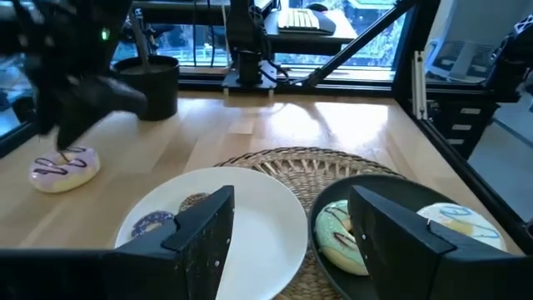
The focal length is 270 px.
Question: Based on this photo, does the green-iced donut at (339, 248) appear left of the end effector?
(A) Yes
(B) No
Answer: (B)

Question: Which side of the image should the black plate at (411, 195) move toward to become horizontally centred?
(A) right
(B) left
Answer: (B)

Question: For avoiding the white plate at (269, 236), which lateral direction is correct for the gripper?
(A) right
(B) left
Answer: (A)

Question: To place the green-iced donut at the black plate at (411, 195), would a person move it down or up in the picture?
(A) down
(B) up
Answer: (B)

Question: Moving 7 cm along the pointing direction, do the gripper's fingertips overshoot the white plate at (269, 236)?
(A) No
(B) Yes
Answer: (A)

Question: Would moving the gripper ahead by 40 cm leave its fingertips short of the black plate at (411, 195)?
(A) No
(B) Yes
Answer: (A)

